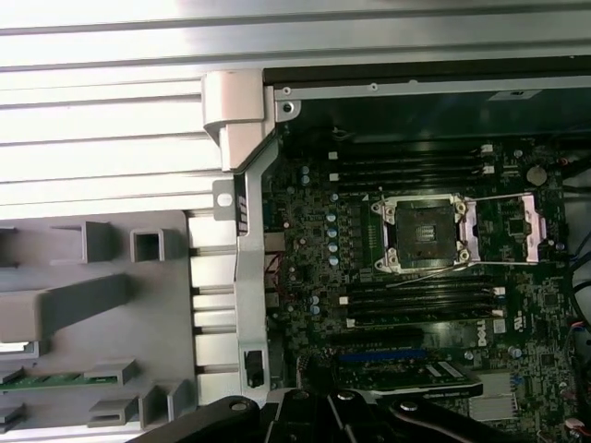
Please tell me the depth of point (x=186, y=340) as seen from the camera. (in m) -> 0.365 meters
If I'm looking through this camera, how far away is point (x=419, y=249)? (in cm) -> 35.4 centimeters
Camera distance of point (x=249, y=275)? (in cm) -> 20.4 centimeters
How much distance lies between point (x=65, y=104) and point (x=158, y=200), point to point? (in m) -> 0.140 meters
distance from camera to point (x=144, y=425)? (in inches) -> 12.7 inches
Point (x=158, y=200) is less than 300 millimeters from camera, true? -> No
